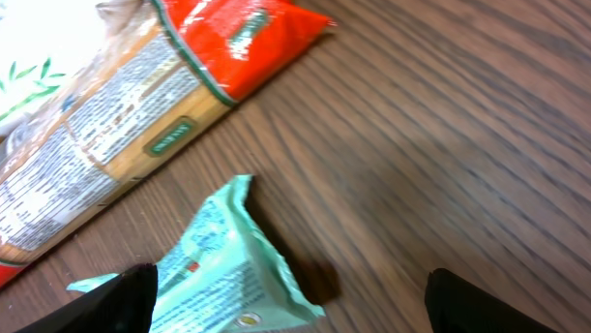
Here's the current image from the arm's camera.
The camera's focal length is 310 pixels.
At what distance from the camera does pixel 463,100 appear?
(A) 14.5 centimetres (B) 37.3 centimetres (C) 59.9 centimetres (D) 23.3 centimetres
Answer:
(A)
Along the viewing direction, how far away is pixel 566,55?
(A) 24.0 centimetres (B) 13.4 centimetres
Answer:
(B)
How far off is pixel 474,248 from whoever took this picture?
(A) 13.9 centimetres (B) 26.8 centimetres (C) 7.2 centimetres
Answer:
(A)
